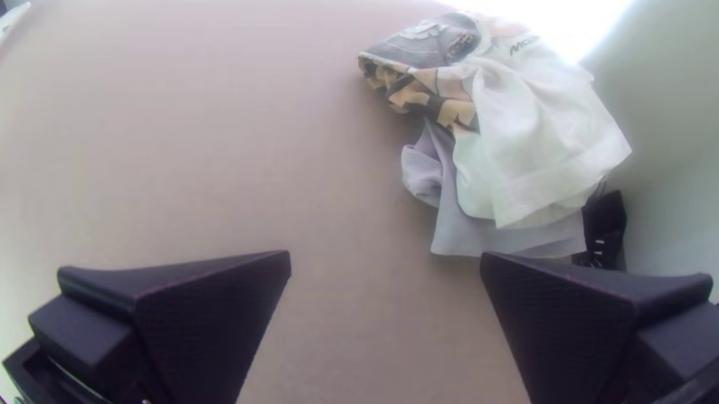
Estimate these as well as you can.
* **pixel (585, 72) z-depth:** 27.1 cm
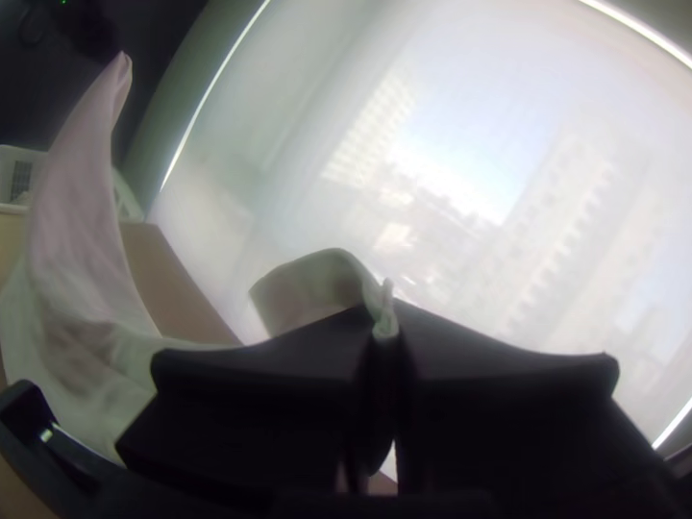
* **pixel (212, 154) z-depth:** 111.5 cm
